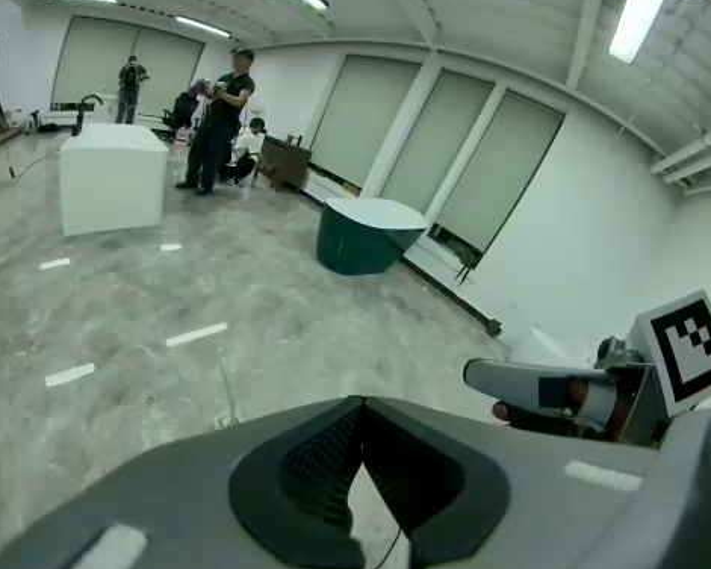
What depth would a depth sensor at the camera report for the surface at (512, 324) in m? Format: JSON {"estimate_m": 2.26}
Depth-wise, which is further back, the surface at (454, 182) or the surface at (344, 389)? Format: JSON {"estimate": "surface at (454, 182)"}
closer to camera: the surface at (448, 152) or the surface at (383, 170)? Format: JSON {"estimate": "surface at (448, 152)"}
What distance separates the surface at (401, 348) from the camera in m? Format: JSON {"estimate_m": 1.44}
Where along the depth axis is the surface at (456, 407), counting from the camera in m? Format: JSON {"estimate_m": 1.16}
